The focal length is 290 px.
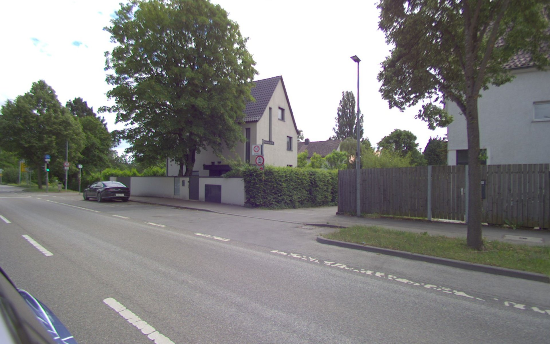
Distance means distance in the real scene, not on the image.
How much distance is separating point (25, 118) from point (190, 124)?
24803mm

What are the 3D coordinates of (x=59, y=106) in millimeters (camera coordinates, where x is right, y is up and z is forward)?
(-26295, 7835, 35501)

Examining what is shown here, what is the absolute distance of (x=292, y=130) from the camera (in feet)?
97.4

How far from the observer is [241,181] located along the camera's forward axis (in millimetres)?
16239

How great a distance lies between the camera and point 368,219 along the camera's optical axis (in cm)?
1071

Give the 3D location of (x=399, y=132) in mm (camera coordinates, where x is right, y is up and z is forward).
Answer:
(33754, 9895, 74831)

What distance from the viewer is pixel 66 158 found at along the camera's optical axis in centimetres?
3497

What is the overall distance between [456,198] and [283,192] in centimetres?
967

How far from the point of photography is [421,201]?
10211 mm

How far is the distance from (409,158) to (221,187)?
11023 millimetres

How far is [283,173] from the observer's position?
57.3 ft

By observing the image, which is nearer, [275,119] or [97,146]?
[275,119]

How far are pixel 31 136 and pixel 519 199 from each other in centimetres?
4246

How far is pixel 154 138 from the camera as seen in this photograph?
18756 millimetres

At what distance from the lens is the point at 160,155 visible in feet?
68.1

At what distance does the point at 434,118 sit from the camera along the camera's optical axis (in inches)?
374

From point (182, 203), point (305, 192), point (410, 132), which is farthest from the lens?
point (410, 132)

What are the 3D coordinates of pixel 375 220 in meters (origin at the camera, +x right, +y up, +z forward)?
(3.83, -1.77, 10.48)

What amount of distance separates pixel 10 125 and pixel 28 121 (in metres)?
1.64

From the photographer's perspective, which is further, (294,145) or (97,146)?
(97,146)

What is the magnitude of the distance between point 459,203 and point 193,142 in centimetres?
1544

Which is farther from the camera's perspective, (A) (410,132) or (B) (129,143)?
(A) (410,132)

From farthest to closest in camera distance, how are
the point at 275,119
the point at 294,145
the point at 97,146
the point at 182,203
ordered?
the point at 97,146 > the point at 294,145 > the point at 275,119 > the point at 182,203
